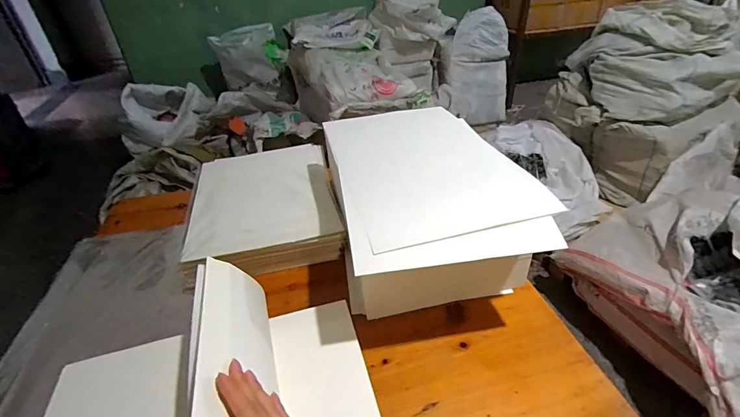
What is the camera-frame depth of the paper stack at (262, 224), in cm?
75.2
